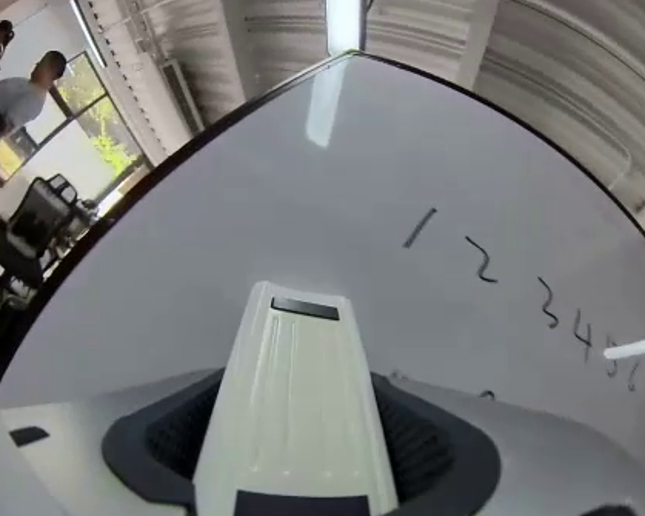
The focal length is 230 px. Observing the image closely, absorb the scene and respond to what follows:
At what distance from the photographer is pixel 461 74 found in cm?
99.7

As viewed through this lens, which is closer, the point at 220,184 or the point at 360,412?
the point at 360,412

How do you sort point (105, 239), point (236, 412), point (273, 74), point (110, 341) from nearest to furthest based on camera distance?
1. point (236, 412)
2. point (110, 341)
3. point (105, 239)
4. point (273, 74)

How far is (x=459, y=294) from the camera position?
0.428ft

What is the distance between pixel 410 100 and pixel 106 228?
321mm

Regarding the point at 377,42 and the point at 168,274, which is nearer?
the point at 168,274

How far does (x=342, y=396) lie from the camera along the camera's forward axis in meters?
0.075

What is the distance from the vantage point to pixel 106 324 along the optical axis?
4.05 inches

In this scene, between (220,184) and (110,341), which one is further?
(220,184)

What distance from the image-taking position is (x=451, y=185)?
0.557 feet

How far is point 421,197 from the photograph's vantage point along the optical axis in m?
0.162

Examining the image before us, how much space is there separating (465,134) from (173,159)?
0.280 m

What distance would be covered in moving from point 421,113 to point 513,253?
167 millimetres

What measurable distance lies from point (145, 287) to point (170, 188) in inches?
3.18

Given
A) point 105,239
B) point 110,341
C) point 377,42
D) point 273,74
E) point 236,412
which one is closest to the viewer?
point 236,412

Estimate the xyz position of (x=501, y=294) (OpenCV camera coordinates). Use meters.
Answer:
(0.115, 0.024, 0.131)

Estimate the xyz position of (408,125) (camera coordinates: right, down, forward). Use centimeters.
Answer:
(8.5, -12.6, 20.1)

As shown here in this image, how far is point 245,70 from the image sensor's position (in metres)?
1.698

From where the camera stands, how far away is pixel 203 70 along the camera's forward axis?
1.964m

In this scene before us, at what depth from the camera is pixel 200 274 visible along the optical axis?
124 millimetres

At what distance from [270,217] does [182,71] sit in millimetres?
3434

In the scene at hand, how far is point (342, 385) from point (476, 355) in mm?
88

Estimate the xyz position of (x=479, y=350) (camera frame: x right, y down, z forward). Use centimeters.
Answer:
(9.0, 5.2, 11.6)
